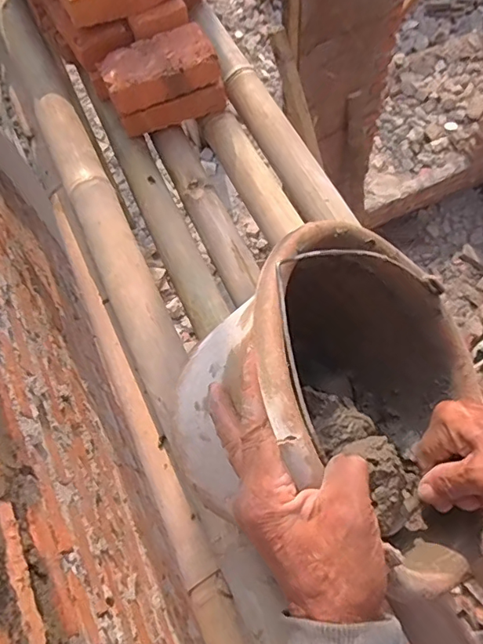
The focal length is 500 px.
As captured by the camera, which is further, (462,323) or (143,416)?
(462,323)

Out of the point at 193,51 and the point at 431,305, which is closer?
the point at 431,305

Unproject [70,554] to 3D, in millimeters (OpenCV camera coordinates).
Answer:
(-213, 289, 623)

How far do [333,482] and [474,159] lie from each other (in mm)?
2490

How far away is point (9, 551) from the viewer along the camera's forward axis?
490 mm

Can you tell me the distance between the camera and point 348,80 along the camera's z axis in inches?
61.38

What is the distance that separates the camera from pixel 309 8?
51.33 inches

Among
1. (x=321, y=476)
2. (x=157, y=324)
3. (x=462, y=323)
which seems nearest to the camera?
(x=321, y=476)

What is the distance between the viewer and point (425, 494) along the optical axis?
0.40 metres

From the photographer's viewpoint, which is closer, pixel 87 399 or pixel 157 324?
pixel 157 324

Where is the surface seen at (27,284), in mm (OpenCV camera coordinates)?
(-410, -71, 961)

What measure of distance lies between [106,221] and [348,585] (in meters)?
0.51

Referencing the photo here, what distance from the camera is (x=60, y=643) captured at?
0.51m

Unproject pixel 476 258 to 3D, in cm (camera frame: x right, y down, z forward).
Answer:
(115.3, -31.4, 246.1)

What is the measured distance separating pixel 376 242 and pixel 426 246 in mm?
2355

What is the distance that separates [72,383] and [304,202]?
562 mm

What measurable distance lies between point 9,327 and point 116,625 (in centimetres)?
45.0

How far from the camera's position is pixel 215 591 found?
51.6cm

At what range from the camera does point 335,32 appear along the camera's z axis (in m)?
1.38

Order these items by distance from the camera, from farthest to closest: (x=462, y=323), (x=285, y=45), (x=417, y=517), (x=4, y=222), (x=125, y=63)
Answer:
(x=462, y=323) > (x=285, y=45) > (x=4, y=222) > (x=125, y=63) > (x=417, y=517)

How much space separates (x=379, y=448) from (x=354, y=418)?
1.25 inches

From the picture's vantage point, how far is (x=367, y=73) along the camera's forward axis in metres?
1.60

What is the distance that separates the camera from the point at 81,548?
2.172 ft
